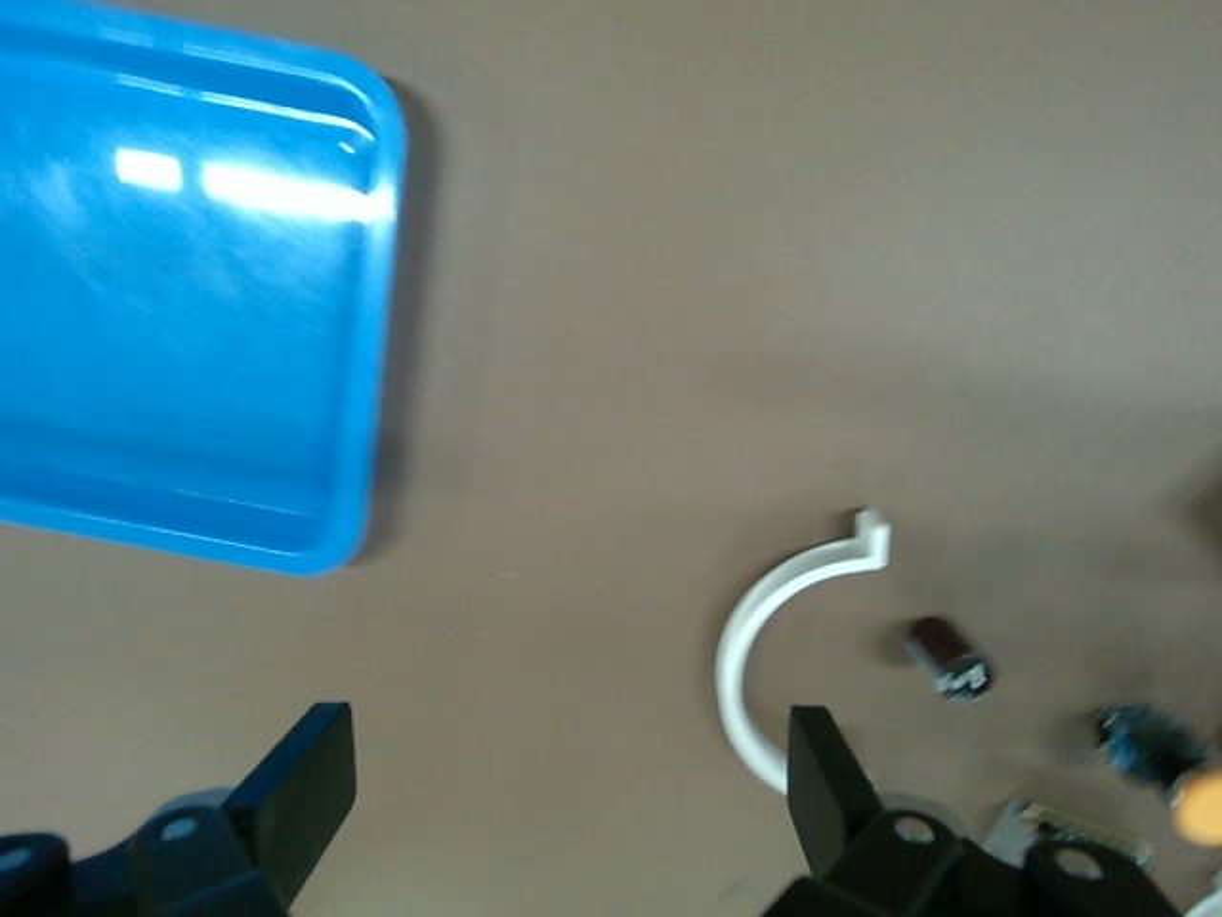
Which side edge, left or right, would the capacitor leave the frame through if it took the longest horizontal path out?
left
Imagine wiping the image blank with a sideways stroke beginning at the left border. Does the capacitor vanish ahead of the centre point?
no
